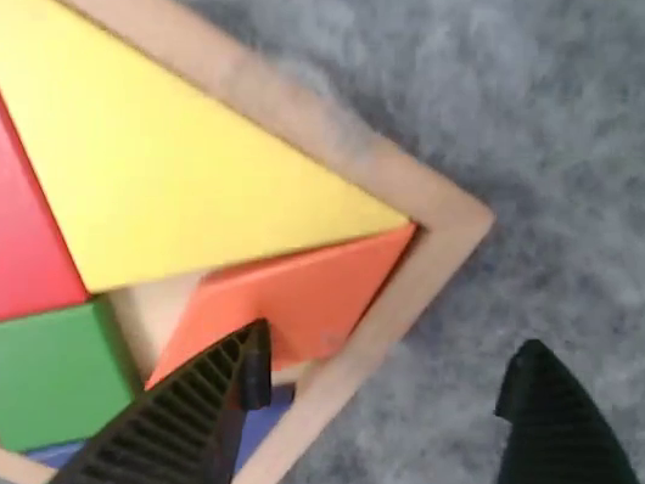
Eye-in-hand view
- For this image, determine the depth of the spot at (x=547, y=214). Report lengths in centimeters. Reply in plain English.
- The camera sees the spot at (x=547, y=214) at a depth of 12.3 cm.
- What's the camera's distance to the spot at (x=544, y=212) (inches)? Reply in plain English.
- The spot at (x=544, y=212) is at a depth of 4.8 in.
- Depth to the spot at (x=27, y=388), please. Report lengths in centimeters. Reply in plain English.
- Measured from the camera, the spot at (x=27, y=388) is 13.1 cm away.
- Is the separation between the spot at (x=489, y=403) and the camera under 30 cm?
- Yep.
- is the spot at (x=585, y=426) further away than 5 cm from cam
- Yep.
